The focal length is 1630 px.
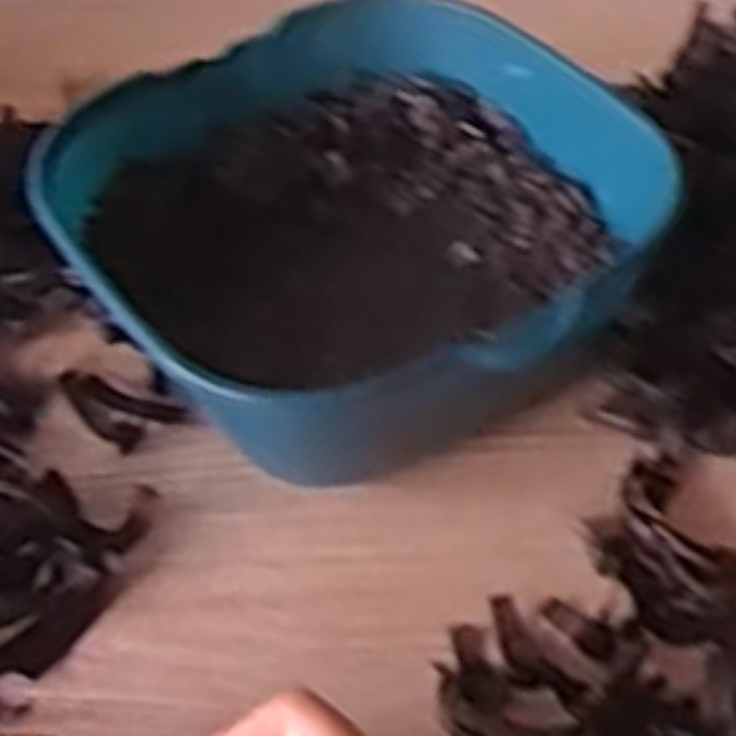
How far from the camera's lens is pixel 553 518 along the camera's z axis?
57.9cm

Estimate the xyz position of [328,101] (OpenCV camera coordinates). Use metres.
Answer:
(-0.017, -0.112, 0.677)

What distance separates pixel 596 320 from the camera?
0.564 m

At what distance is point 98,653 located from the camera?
1.825 feet

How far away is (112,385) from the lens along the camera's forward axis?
0.636 meters

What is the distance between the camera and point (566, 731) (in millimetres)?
516

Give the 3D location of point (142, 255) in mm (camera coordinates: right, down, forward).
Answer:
(-87, -43, 624)

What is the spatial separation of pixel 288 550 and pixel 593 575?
0.107 metres

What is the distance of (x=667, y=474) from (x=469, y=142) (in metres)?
0.164

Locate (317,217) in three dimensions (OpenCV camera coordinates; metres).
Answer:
(-0.020, -0.061, 0.651)

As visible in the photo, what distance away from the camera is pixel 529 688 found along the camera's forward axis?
20.82 inches

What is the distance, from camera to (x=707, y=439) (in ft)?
1.960

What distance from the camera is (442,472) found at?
599 millimetres

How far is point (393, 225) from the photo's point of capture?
656 millimetres
